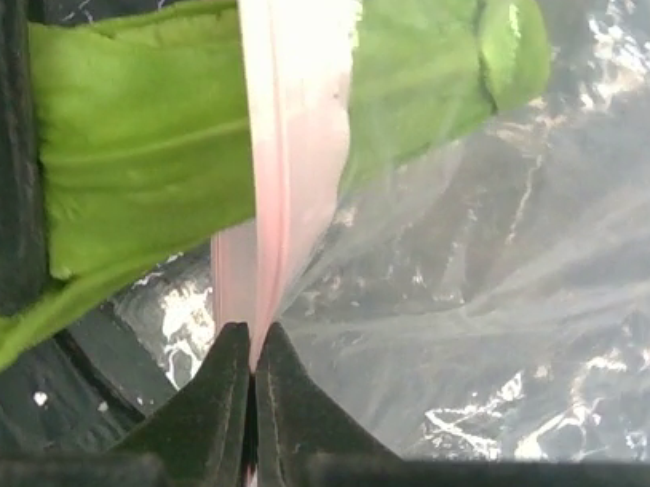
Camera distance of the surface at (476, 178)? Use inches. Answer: 12.5 in
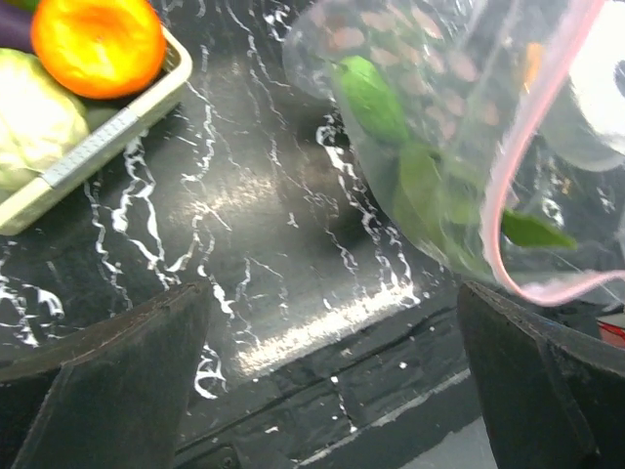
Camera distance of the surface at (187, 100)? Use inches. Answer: 16.6 in
